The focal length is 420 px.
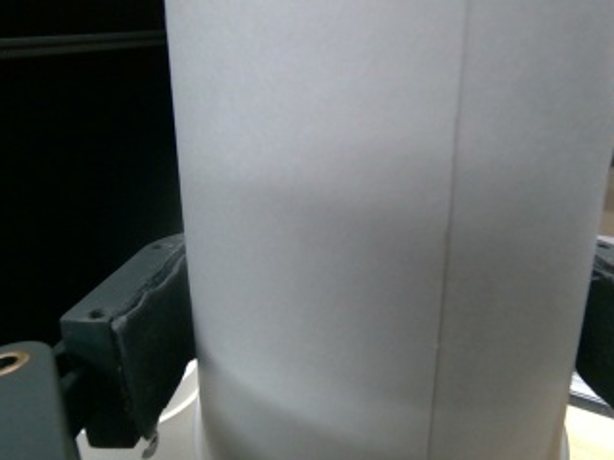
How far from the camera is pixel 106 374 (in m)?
0.066

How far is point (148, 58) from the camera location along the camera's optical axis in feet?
3.879

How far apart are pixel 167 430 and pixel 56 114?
105.3 cm

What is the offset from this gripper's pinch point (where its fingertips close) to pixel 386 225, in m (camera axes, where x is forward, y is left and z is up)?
(-0.062, 0.008, 0.007)

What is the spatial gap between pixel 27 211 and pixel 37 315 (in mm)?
261

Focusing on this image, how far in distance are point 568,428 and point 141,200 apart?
1.178m

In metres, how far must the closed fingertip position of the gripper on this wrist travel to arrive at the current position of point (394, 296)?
0.060

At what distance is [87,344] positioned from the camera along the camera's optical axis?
64 mm

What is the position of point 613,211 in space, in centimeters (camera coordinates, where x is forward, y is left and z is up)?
(126.2, -98.7, 5.9)

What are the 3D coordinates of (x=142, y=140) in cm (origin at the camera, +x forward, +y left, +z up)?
(122.3, 46.3, 25.4)

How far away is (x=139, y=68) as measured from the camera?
1.163 meters

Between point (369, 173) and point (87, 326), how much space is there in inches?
1.85

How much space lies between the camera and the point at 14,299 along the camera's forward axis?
1020 mm

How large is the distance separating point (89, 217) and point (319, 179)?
1227 mm

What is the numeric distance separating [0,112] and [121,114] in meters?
0.279

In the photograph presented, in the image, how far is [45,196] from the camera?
40.62 inches

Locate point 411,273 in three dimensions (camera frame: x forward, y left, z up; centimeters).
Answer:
(5.0, -1.3, -0.5)

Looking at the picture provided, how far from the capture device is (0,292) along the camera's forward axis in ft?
3.249

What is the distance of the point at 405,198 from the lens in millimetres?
48

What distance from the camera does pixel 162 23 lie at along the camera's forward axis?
48.10 inches
